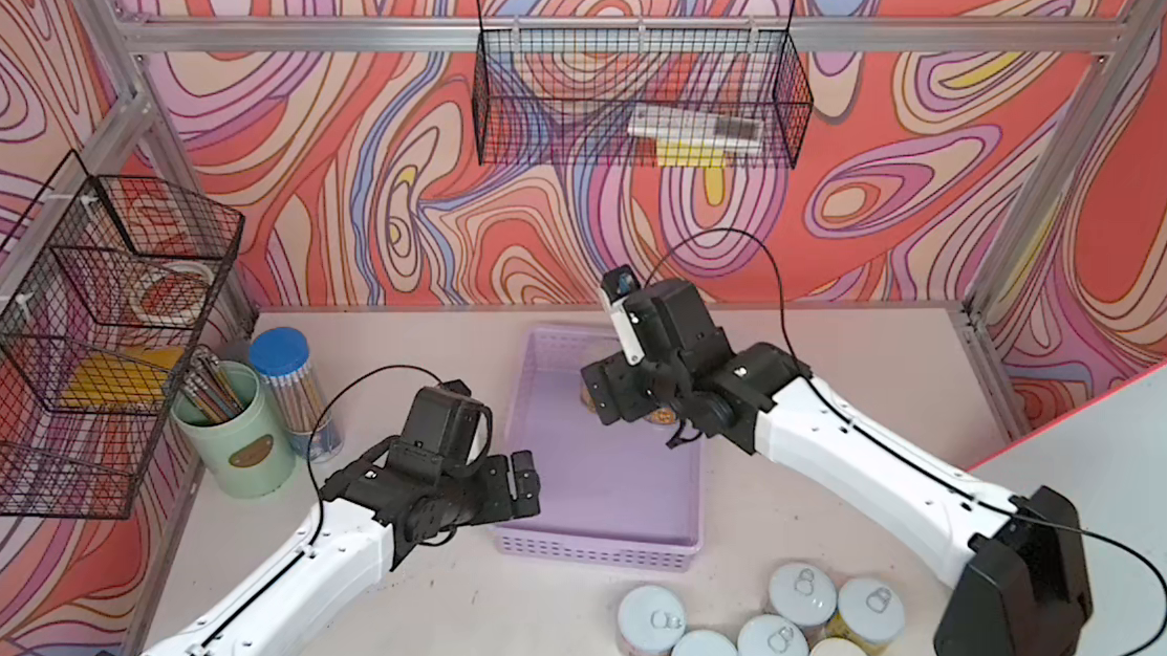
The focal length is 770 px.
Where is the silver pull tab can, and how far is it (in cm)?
(804, 594), 87.2 cm
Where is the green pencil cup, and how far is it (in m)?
(220, 409), 0.938 m
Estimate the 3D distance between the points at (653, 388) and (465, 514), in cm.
21.3
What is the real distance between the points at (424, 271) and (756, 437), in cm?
74.6
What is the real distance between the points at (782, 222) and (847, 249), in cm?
12.2
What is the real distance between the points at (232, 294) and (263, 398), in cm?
34.1
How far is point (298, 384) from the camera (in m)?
0.925
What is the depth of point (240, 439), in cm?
93.5
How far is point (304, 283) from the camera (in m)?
1.224
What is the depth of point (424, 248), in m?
1.181
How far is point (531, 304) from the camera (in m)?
1.266
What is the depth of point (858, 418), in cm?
56.8
